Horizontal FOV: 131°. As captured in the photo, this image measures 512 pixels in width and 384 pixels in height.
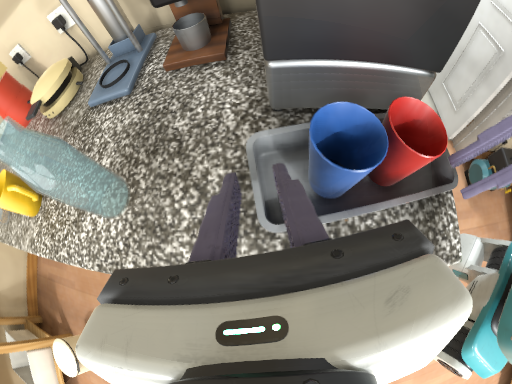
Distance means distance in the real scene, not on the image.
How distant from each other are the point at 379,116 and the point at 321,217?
157 mm

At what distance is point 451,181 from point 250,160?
26.5cm

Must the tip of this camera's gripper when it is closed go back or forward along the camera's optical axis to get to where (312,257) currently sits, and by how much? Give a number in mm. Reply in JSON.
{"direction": "back", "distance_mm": 137}

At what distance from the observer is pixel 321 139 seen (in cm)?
23.3

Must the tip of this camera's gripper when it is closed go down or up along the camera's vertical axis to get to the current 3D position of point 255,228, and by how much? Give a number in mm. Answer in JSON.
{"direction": "down", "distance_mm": 56}

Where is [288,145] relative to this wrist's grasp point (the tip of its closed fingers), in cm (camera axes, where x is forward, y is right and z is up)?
(7.8, 4.2, 4.9)

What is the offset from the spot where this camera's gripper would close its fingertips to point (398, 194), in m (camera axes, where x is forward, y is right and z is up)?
(0.047, 0.188, -0.014)

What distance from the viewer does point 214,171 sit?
0.301 m

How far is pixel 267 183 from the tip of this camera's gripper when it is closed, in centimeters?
7.5

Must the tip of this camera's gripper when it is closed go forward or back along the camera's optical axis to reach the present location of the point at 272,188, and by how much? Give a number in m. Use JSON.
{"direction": "forward", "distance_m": 0.071}

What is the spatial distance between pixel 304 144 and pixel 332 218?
115mm

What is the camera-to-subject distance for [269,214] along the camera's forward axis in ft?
0.880

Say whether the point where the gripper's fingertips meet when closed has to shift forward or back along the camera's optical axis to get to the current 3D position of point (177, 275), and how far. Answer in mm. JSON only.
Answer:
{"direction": "back", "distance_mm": 133}

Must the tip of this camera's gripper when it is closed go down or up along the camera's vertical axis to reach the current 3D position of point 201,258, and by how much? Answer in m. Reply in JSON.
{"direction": "down", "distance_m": 0.042}

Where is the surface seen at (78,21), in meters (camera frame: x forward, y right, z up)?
(0.272, -0.384, 0.368)

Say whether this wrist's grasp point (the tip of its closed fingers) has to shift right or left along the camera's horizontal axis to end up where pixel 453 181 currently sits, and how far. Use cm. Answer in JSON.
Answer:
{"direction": "right", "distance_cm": 25.3}

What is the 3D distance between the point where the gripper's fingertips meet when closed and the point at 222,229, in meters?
0.096

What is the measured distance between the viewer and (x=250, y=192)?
0.285 m

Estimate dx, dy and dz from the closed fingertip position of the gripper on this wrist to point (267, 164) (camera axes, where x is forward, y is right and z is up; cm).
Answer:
(8.2, 1.4, 2.5)

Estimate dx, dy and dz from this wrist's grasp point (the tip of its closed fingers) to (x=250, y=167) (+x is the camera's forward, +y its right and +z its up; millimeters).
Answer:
(38, -7, 16)
